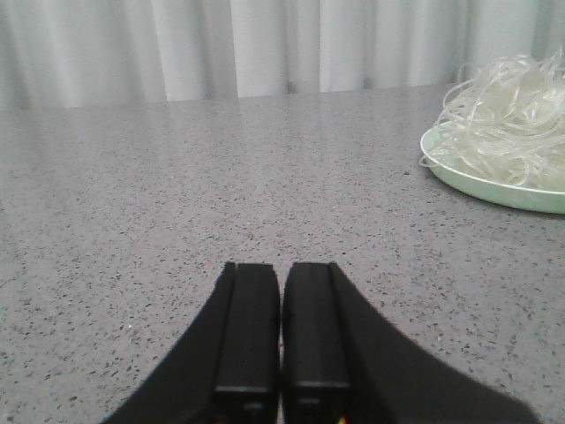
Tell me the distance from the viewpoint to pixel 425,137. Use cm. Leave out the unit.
40.4
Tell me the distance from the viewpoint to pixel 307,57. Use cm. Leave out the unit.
71.1
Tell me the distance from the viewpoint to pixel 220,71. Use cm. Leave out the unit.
73.1
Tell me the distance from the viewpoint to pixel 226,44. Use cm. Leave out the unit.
70.7
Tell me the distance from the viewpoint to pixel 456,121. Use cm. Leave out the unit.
34.8
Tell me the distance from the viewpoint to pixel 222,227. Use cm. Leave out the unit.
31.5
